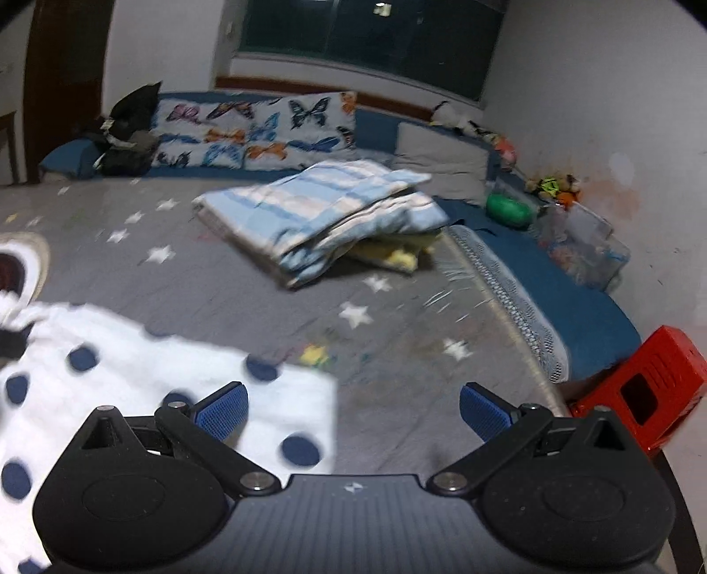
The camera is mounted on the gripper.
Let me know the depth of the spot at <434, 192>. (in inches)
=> 66.4 inches
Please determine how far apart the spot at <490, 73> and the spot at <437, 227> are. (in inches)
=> 113.6 inches
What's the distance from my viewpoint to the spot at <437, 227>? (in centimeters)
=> 31.1 centimeters
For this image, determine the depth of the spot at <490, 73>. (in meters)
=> 2.133 meters
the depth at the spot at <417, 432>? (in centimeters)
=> 18.8 centimeters
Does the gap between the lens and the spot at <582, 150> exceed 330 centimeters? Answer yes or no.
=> No
